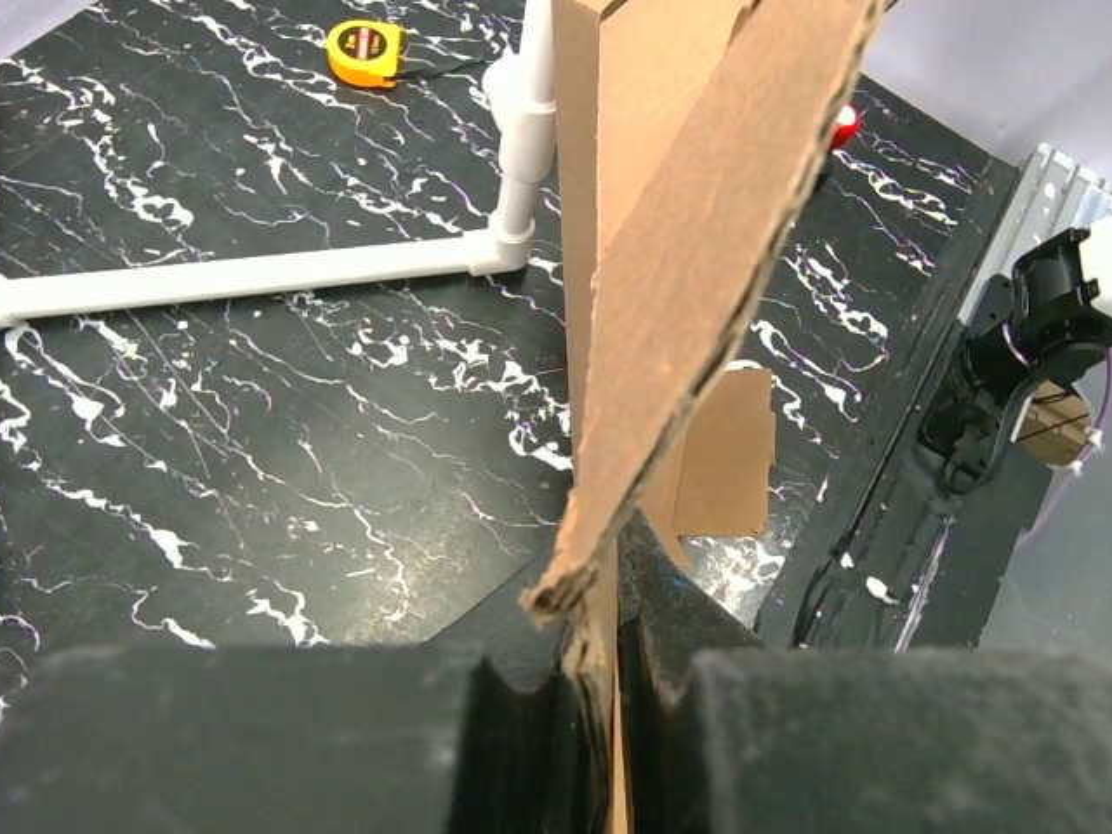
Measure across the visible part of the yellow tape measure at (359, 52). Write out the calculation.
True size: about 5.8 cm
Edge pixels: (327, 50), (399, 55)
Apparent size = sqrt((399 - 327)^2 + (55 - 50)^2) = 72 px
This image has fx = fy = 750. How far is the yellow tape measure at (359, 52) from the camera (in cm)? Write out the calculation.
Distance = focal length * true size / apparent size = 750 * 5.8 / 72 = 60.4 cm
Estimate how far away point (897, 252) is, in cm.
68.1
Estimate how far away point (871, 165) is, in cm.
71.4
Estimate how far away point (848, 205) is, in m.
0.69
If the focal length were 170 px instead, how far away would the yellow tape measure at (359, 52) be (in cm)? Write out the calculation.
Distance = focal length * true size / apparent size = 170 * 5.8 / 72 = 13.7 cm
